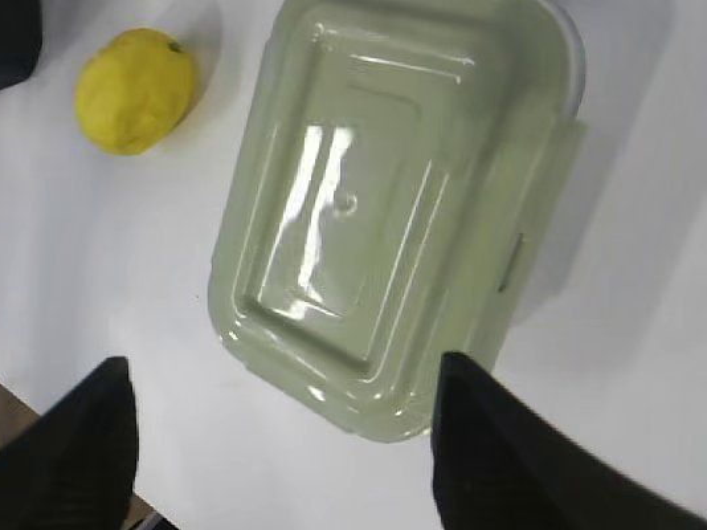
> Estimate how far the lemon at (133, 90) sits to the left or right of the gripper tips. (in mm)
left by 62
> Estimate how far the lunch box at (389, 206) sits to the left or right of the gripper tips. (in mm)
right by 36
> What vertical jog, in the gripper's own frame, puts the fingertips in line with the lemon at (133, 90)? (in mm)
up by 22
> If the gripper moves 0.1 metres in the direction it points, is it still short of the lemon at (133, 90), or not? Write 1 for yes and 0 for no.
1
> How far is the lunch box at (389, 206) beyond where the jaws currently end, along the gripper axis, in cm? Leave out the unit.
9.2
